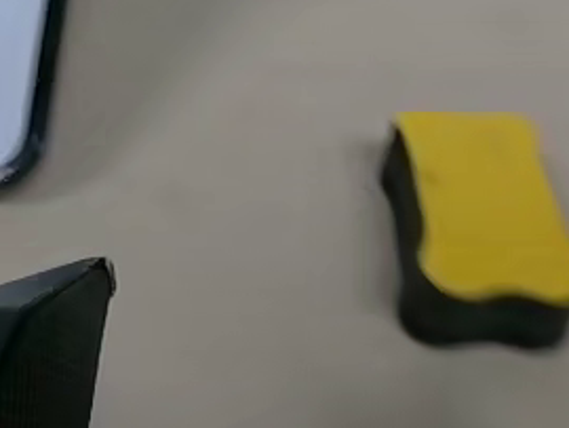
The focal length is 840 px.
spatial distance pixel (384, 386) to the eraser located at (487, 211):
47 millimeters
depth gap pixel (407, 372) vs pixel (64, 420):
89 millimeters
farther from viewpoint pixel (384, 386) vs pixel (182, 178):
pixel (182, 178)
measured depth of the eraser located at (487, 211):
187 millimeters
